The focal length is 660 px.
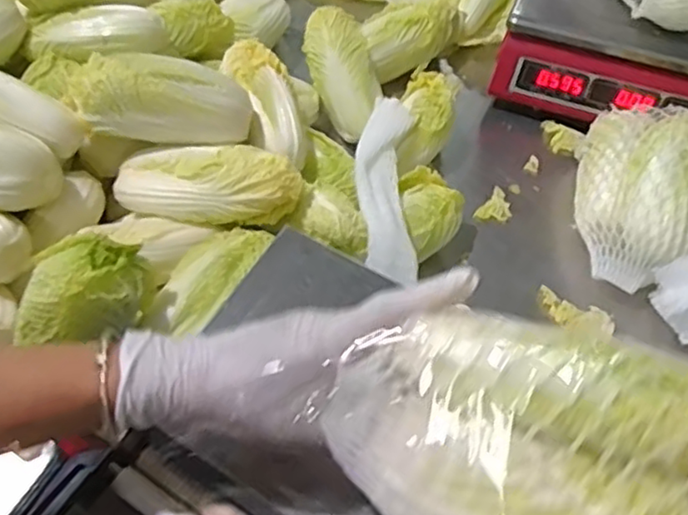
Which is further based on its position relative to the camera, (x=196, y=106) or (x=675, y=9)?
(x=675, y=9)

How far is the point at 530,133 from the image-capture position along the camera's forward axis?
794 mm

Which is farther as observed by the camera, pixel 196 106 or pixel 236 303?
pixel 196 106

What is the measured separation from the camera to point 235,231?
1.865ft

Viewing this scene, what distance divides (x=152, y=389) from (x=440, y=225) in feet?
1.27

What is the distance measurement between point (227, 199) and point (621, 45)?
0.49m

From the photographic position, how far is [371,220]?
1.987ft

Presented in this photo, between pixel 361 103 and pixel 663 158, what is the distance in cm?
29.9

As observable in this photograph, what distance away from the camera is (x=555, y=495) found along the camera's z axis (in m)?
0.30

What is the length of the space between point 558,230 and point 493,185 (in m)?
0.08

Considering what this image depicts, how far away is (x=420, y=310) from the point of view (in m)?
0.34

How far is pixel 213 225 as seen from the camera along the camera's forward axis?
0.57 metres

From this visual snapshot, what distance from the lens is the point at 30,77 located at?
24.12 inches

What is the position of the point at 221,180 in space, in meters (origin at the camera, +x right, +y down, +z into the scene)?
(-0.109, -0.068, 0.564)

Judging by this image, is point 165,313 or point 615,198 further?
point 615,198

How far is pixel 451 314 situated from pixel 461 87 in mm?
573

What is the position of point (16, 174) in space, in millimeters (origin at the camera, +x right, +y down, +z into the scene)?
(-274, -70, 517)

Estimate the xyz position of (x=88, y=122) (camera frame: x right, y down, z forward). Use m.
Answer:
(-0.231, -0.122, 0.562)

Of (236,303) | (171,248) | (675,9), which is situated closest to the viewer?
(236,303)

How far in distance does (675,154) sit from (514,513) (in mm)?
446

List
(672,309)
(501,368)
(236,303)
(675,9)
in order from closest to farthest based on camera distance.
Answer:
(501,368) → (236,303) → (672,309) → (675,9)

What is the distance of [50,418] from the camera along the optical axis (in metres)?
0.33

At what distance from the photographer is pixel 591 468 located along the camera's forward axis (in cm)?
30.0
